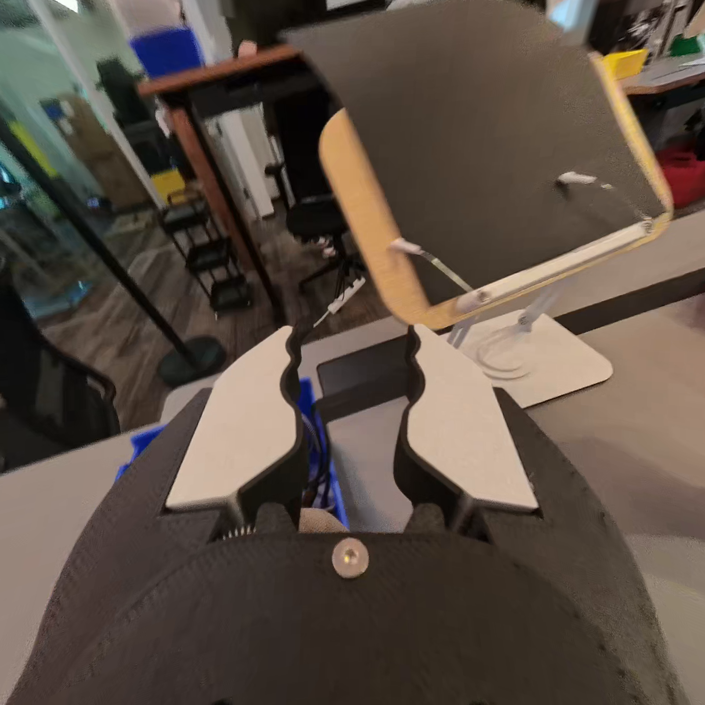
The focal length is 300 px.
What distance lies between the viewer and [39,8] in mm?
2267

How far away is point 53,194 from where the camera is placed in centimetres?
110.7

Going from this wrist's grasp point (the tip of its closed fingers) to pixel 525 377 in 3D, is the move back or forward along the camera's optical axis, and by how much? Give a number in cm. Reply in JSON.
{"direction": "forward", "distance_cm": 25.7}

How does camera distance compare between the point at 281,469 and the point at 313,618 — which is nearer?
the point at 313,618

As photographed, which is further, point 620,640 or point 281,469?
point 281,469

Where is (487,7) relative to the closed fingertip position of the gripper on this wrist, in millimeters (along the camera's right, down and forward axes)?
(163, -408, 217)

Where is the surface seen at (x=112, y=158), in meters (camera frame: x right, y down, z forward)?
(-3.517, -2.840, 4.329)

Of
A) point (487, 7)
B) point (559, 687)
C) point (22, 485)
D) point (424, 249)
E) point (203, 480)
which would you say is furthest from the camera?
point (22, 485)

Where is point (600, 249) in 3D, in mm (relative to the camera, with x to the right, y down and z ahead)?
(234, -98, 279)

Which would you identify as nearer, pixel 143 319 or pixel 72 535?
pixel 72 535

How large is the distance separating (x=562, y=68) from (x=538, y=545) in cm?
47.9

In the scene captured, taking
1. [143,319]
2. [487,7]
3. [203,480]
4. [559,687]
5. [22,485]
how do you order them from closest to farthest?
[559,687] → [203,480] → [487,7] → [22,485] → [143,319]

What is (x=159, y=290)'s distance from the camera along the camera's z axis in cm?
270.3

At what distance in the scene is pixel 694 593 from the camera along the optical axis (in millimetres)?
232

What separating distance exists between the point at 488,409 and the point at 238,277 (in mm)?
2416

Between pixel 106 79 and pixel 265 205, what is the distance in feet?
8.342

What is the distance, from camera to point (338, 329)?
5.787 ft

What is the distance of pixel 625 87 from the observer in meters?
1.601

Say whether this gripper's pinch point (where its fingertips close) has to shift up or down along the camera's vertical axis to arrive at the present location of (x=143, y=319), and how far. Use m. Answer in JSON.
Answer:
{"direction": "up", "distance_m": 0.253}

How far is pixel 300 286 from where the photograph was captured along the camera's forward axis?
208.0 cm

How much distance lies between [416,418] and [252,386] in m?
0.049

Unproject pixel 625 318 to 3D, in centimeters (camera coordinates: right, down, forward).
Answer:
(40.7, -5.1, 44.1)

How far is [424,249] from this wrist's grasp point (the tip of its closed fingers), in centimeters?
17.5

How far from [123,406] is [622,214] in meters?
2.086

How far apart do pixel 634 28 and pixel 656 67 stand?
397mm

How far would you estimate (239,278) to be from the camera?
2.244 metres

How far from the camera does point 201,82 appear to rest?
106.5 cm
